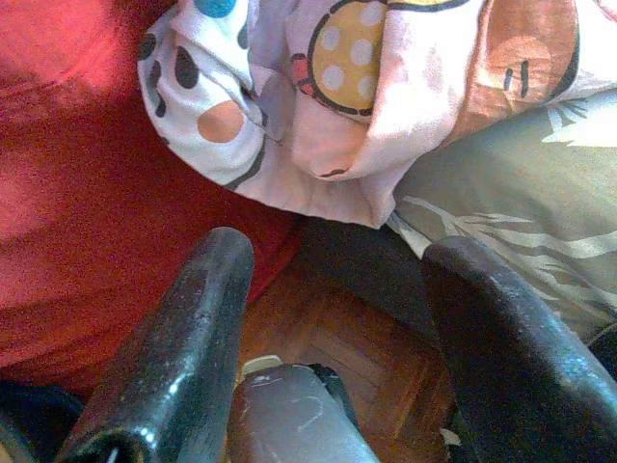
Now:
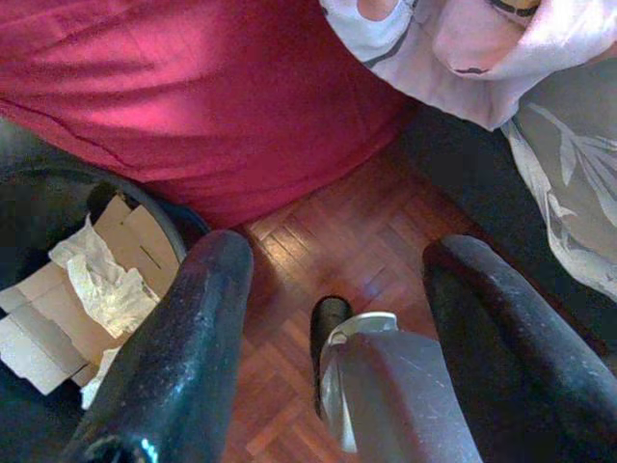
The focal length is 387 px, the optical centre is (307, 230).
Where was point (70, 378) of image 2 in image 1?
out of view
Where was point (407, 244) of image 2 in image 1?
[336, 361]
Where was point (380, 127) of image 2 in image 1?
[276, 247]
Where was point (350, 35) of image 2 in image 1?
[201, 160]
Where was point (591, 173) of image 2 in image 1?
hidden
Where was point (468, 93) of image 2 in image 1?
[343, 196]
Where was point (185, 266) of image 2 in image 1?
on the gripper
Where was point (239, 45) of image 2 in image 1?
[76, 190]
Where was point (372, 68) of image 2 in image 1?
[236, 190]
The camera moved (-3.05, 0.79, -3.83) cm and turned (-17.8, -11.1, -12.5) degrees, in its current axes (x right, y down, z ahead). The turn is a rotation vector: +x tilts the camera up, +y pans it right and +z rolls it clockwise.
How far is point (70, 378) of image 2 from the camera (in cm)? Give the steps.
In image 1: out of view, so can't triangulate
Estimated depth ≈ 49.5 cm
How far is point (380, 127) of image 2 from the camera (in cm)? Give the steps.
In image 1: (276, 247)
Lens distortion: small
Corrected for the turn = (276, 247) rotated by (17.8, 11.1, 12.5) degrees = (362, 126)
Shift in x = 362 - 380 = -18 px
Pixels from centre = 362 - 307 = 55 px
Depth = (focal length · move right - pixels from centre · move ahead) / shift = (387 · (-3.05) - 55 · (-3.83)) / (-18) = (-1180.35 - (-210.65)) / (-18) = -969.7 / (-18) = 53.9 cm
